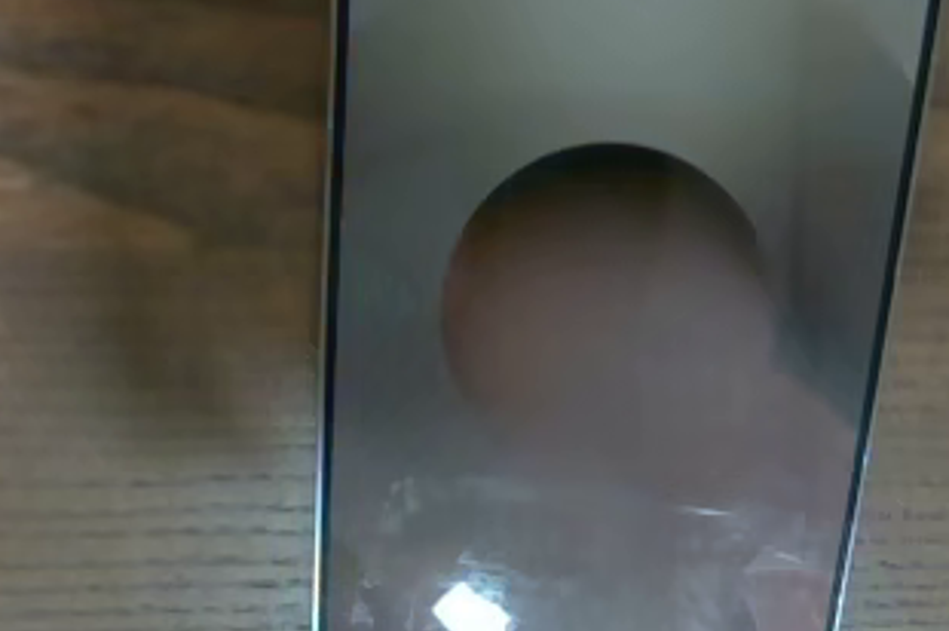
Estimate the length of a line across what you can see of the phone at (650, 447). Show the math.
Real size ≈ 7.6 cm
Endpoints: (322, 428), (866, 461)
Size in the image = √((866 - 322)² + (461 - 428)²) = 545 px
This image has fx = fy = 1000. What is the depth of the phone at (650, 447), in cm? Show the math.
Depth = focal length · real size / size in the image = 1000 · 7.6 / 545 = 13.9 cm
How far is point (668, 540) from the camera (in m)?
0.143
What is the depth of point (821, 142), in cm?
13.0
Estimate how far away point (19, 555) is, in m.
0.149
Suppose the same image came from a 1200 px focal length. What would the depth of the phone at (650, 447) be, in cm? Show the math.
Depth = focal length · real size / size in the image = 1200 · 7.6 / 545 = 16.7 cm
